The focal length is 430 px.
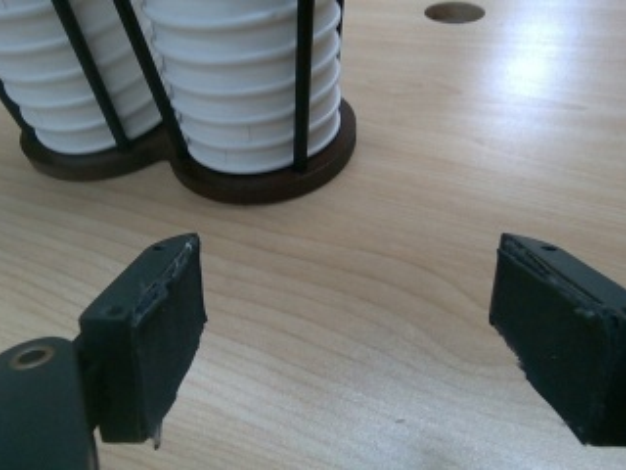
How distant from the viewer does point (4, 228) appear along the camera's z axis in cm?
21.8

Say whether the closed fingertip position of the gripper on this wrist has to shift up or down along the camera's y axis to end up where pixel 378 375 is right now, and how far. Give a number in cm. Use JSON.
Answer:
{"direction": "down", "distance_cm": 4.3}

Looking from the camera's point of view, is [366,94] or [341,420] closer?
[341,420]

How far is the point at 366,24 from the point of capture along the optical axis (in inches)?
13.94

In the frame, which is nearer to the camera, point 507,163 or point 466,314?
point 466,314

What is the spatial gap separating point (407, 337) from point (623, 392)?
3.72 inches

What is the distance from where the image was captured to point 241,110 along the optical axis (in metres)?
0.189

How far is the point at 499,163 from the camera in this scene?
223 millimetres

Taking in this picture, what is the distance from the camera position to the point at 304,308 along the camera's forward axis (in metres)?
0.172

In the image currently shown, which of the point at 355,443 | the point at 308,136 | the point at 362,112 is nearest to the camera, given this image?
the point at 355,443

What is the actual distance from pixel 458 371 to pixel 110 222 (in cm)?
17.6

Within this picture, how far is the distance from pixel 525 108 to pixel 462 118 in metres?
0.039

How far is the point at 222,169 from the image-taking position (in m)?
0.216

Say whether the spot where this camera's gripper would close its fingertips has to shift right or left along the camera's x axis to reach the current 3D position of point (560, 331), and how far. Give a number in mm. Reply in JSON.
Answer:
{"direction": "right", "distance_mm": 36}

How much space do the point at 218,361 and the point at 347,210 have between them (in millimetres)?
93

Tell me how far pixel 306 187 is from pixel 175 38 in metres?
0.088

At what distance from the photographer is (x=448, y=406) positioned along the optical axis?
0.142 metres

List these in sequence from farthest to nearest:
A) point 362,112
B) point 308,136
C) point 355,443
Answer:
point 362,112 > point 308,136 > point 355,443

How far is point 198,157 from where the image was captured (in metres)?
0.220

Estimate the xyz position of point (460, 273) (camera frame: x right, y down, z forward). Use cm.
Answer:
(6.2, 1.6, 17.8)

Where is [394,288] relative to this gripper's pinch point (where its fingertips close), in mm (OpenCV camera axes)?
(25, 16, 63)

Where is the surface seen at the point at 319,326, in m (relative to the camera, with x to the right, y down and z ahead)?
(0.003, 0.036, 0.166)

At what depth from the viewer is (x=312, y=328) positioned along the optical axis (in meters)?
0.166

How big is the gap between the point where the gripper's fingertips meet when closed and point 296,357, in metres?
0.062

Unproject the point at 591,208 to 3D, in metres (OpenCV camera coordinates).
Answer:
(0.129, -0.012, 0.197)

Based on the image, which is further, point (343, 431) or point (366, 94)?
point (366, 94)

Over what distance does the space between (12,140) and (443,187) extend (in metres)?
0.273
